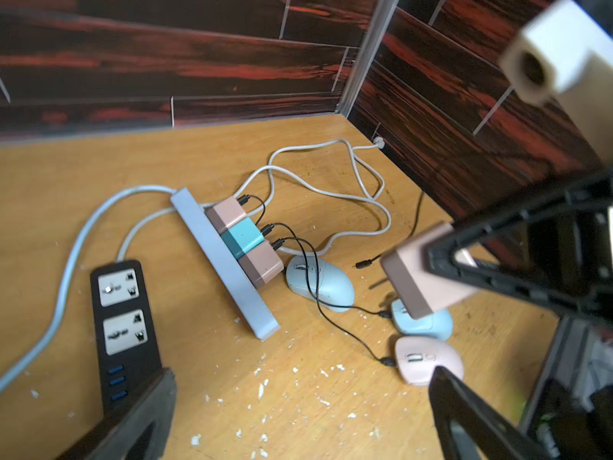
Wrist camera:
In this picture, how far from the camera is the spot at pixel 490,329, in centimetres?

That's 45.6 cm.

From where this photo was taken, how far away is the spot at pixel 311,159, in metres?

Around 0.595 m.

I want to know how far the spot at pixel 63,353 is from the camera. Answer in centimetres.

24.6 cm from the camera.

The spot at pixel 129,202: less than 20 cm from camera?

No

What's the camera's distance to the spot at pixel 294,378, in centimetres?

The camera is 30.5 cm from the spot at pixel 294,378.

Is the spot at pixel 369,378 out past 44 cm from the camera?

No

